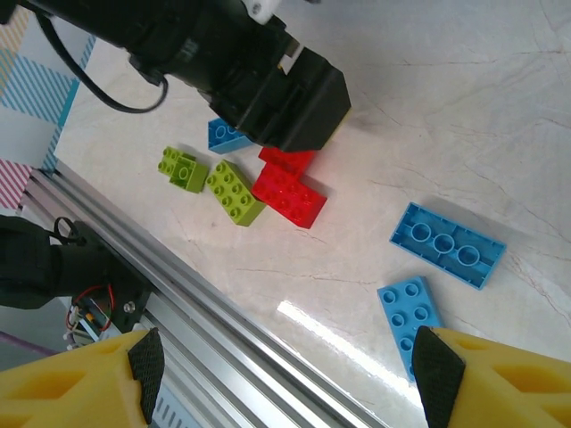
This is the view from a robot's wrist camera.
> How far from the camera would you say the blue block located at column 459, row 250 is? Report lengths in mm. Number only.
221
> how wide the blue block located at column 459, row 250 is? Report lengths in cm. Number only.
3.1
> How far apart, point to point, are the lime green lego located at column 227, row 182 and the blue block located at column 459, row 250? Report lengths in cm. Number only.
20.8
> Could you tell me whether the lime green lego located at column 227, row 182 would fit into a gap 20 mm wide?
No
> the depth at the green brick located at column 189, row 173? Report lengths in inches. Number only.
14.7
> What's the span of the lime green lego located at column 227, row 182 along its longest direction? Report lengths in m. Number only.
0.066
